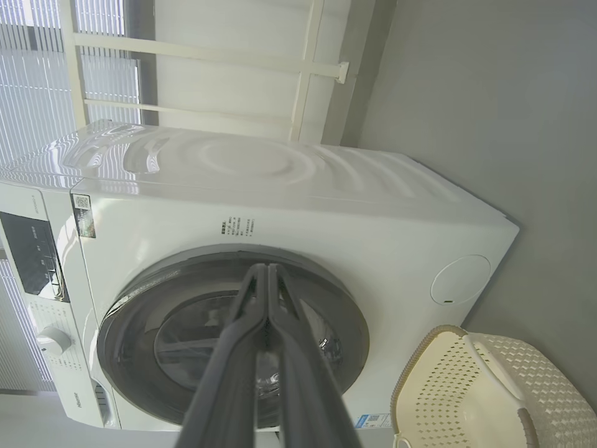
[request] Please tell me the depth of pixel <81, 87> as seen from the camera. (in meters) Digits only.
[reply] 0.973
[request] Give the depth of the basket at <484, 392> relative to the camera. (in meters) Digits only.
[reply] 0.575
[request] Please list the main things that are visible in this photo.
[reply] The photo shows a white front-loading washing machine, a cream perforated basket, a pale railing, a grey floor and a dark gripper.
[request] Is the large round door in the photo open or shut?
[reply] It is shut.
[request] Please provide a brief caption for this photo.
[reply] Gripper before a white washing machine
